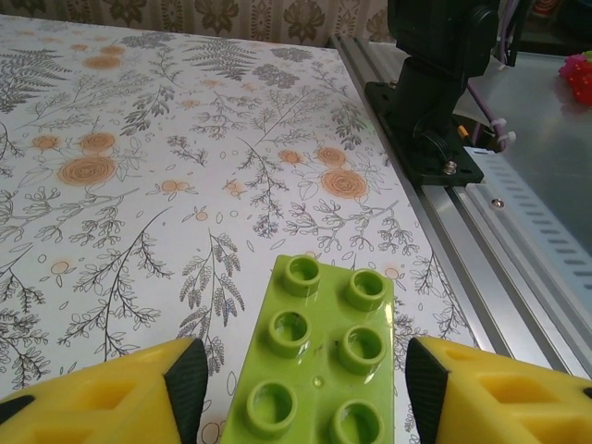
which one closer to camera, the surface at [533, 147] or the long lime-green lego brick at pixel [324, 324]?
=> The long lime-green lego brick at pixel [324, 324].
Between the long lime-green lego brick at pixel [324, 324] and the metal rail at pixel [518, 240], how far is it? Use mm. Roughly is fine. Don't use digits.
=> Two hundred fifty-five millimetres.
What's the depth to the metal rail at pixel [518, 240]? Use mm. Roughly is fine. Don't use digits.
=> Two hundred seventy-seven millimetres.
